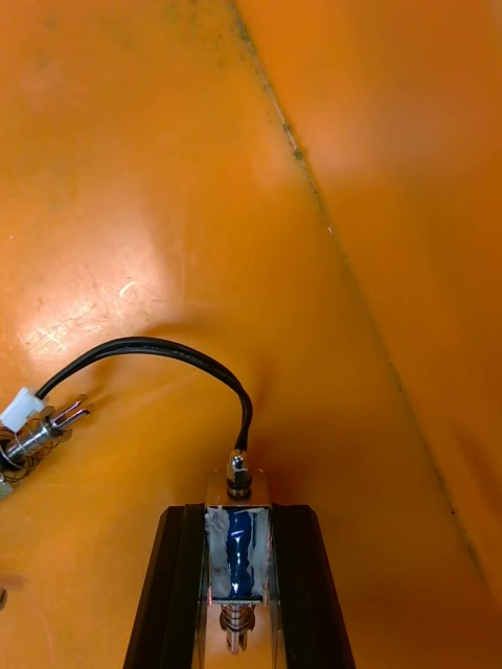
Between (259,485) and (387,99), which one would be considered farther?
(259,485)

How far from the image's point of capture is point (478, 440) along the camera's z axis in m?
0.08

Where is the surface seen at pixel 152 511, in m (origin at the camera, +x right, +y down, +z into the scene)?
(-0.025, 0.052, 0.114)

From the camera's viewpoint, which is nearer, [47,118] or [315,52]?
[315,52]

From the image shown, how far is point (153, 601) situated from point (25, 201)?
0.09m

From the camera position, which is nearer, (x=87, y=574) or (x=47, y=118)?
(x=47, y=118)

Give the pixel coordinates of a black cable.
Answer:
(156,351)

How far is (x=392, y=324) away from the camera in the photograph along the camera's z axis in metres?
0.10

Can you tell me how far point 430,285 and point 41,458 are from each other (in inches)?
3.95

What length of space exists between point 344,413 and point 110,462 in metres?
0.07

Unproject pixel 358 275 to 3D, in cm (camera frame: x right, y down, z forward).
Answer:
(2.9, -1.2, 10.2)

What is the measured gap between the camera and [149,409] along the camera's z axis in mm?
109

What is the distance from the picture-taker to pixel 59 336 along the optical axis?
10.6 cm

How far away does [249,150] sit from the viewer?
9.9 cm

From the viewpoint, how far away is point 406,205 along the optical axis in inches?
2.54

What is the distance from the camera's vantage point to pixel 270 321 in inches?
4.16

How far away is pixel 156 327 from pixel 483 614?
0.13 meters

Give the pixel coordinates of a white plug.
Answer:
(22, 409)

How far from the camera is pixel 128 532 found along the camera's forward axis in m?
0.12
